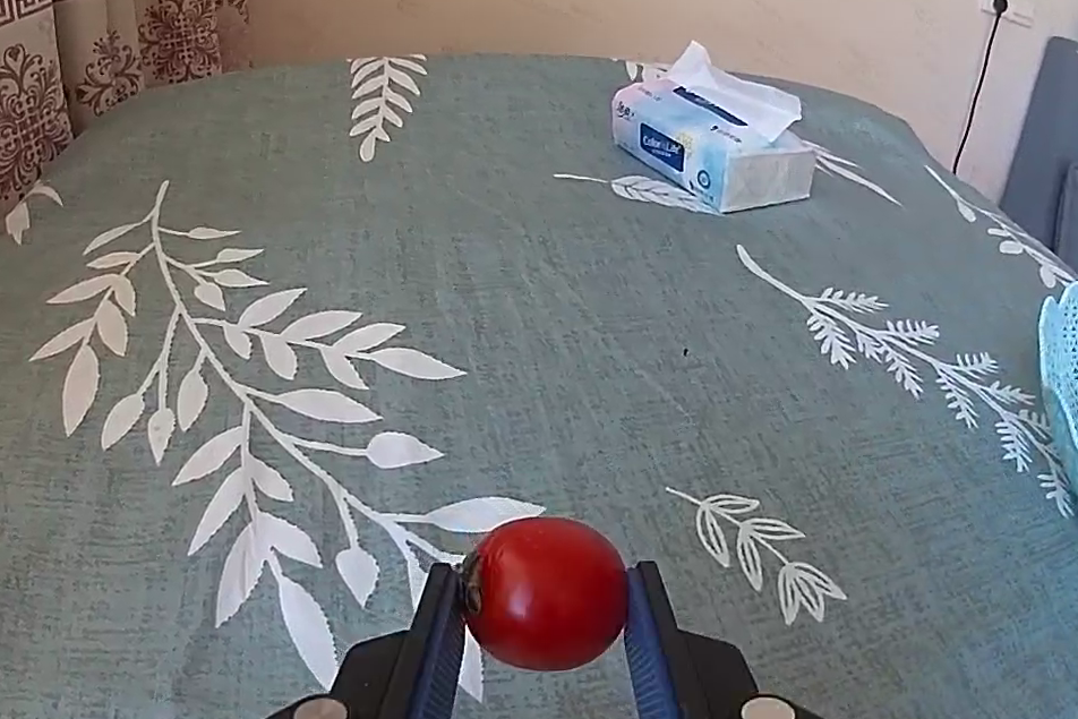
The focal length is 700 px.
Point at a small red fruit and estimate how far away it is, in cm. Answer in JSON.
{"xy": [540, 585], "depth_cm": 11.0}
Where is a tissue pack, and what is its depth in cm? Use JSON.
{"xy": [717, 136], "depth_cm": 41.3}
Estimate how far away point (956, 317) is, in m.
0.375
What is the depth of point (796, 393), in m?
0.308
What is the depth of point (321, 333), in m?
0.310
